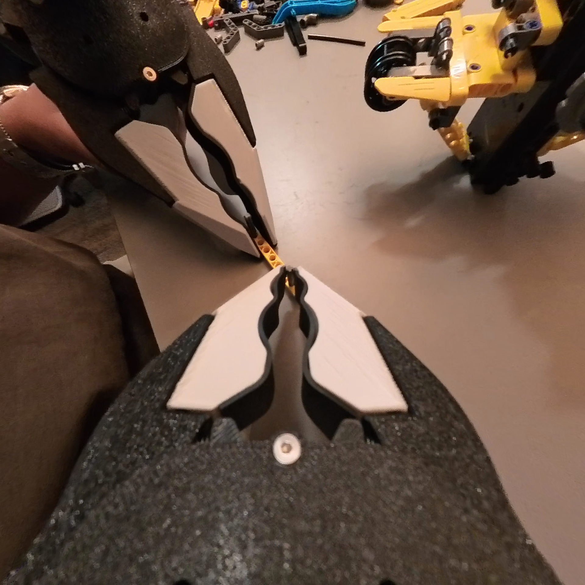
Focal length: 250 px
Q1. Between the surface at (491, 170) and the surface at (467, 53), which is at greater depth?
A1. The surface at (491, 170)

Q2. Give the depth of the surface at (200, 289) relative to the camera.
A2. 18.0 cm

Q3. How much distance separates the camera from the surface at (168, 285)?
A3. 18.4 cm

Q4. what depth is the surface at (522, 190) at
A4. 18.5 cm

